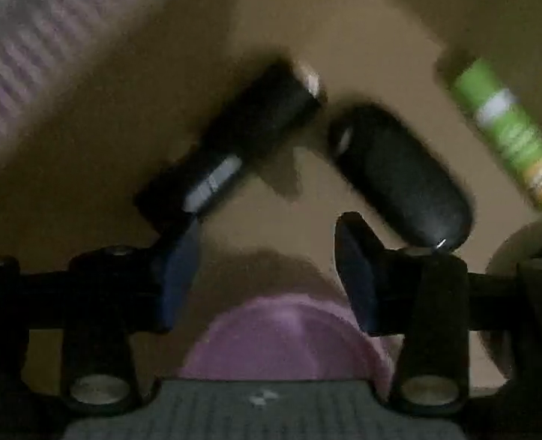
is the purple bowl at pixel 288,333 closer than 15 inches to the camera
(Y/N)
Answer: Y
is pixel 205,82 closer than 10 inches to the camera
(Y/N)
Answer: Y
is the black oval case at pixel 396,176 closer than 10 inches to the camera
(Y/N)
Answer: Y
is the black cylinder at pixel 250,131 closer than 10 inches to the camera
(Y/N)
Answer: Y
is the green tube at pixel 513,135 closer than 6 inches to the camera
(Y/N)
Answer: N
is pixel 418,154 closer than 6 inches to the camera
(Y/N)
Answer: N
